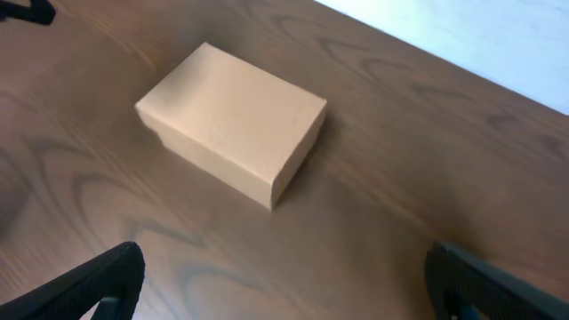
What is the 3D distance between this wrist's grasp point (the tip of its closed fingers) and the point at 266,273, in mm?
285

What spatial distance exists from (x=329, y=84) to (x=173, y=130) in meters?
0.289

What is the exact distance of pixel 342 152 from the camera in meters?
0.445

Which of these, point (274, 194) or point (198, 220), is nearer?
point (274, 194)

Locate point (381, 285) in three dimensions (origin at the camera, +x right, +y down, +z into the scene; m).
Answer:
(0.124, 0.158, 0.356)

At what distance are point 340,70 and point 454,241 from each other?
33.2 centimetres

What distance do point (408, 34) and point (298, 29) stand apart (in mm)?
217

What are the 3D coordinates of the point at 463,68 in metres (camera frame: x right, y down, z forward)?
(0.346, -0.171, 0.544)

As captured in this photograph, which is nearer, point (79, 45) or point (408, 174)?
point (408, 174)

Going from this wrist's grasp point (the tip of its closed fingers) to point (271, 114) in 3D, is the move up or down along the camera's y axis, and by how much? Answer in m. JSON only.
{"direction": "up", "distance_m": 0.088}

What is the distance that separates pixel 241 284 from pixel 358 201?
0.192 meters

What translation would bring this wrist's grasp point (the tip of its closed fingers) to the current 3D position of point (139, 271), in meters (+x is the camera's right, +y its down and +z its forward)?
(-0.047, 0.002, -0.001)

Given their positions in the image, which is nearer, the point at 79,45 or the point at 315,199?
the point at 315,199

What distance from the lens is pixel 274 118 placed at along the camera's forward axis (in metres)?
0.344

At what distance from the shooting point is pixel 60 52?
52.1 cm

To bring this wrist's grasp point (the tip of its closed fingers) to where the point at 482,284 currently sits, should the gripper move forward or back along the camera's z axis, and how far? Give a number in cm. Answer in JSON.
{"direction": "back", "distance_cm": 2.6}

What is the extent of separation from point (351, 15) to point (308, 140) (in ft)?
1.244

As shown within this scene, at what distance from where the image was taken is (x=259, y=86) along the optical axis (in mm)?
367

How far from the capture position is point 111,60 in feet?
1.689

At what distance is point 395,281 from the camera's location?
1.178ft

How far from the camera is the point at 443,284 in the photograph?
85mm

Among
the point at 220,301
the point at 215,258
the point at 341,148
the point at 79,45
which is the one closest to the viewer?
the point at 220,301

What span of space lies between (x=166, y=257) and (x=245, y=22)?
461 millimetres

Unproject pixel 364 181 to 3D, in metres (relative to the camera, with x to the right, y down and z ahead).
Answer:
(0.122, 0.034, 0.423)

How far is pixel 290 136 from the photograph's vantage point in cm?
33.3

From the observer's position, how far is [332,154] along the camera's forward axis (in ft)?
1.456

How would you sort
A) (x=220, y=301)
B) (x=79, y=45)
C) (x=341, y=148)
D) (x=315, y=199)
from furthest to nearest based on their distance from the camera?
(x=79, y=45) → (x=341, y=148) → (x=315, y=199) → (x=220, y=301)
